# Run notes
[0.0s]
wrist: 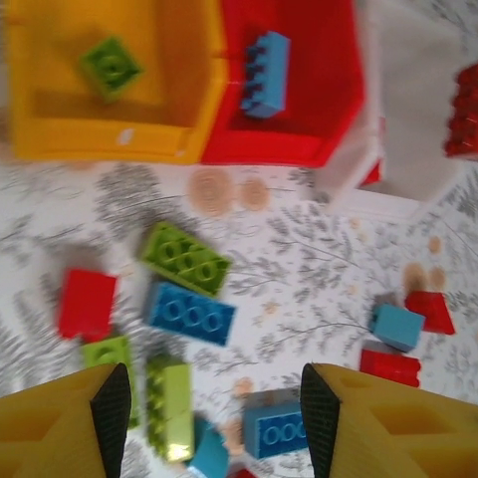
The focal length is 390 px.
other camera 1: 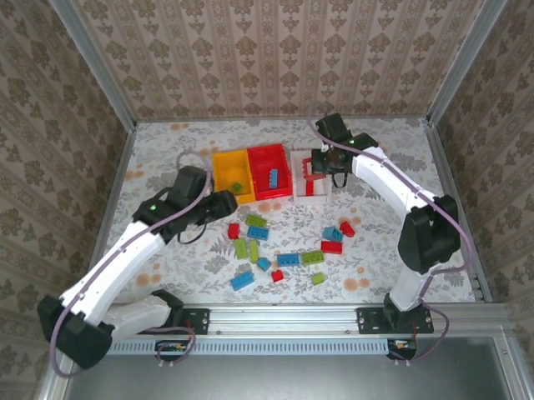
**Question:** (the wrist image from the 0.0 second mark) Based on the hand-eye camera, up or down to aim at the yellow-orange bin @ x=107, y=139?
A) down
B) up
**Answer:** B)

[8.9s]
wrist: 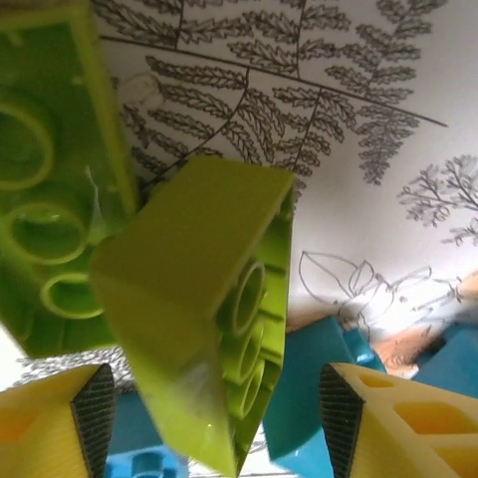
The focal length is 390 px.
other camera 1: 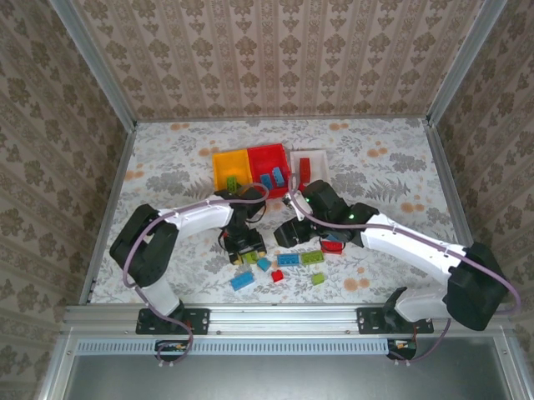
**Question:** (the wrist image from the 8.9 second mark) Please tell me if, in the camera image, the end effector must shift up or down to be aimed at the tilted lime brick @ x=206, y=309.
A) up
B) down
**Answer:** A)

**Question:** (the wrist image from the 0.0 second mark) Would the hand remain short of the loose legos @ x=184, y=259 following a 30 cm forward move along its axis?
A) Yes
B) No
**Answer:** B)

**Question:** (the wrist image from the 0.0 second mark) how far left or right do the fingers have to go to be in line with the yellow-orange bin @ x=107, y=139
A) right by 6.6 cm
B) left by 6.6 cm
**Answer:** B)

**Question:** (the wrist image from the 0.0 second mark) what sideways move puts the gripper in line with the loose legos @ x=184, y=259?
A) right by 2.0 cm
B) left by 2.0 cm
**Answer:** B)

